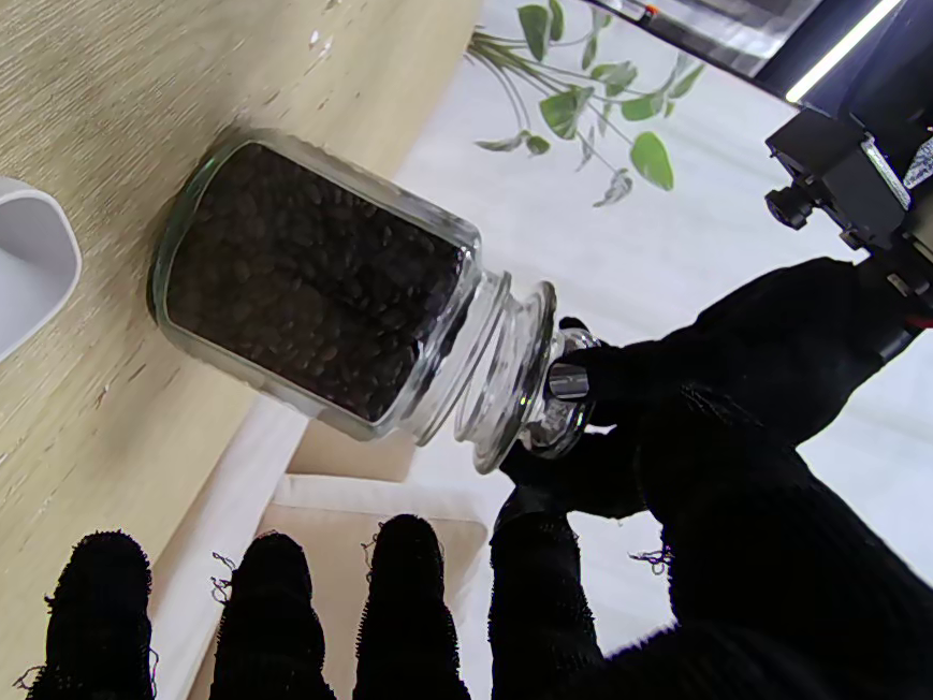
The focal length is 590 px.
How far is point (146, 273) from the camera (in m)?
0.245
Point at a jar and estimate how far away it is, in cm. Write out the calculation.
Location: (323, 286)
Opposite edges: (172, 210), (585, 417)
Size in the image = √((585 - 172)² + (417 - 210)²) = 462 px
Physical size ≈ 19.4 cm
Distance = focal length × physical size / size in the image = 590 × 19.4 / 462 = 24.8 cm
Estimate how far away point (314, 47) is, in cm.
30.2
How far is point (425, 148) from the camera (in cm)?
89.6
